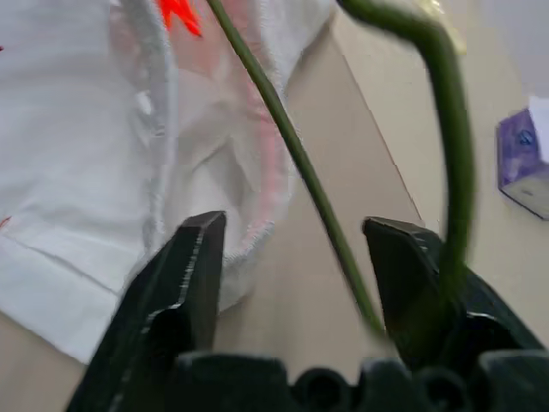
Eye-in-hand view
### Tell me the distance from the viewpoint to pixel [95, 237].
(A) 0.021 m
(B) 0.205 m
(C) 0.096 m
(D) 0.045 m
(B) 0.205 m

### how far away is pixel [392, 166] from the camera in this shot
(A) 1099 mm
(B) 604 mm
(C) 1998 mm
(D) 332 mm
(D) 332 mm

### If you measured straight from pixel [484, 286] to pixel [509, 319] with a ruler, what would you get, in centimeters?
0.7 cm

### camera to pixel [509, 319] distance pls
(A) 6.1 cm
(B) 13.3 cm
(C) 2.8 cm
(A) 6.1 cm

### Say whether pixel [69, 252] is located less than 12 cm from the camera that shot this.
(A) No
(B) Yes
(A) No

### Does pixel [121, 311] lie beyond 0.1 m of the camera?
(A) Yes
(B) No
(B) No

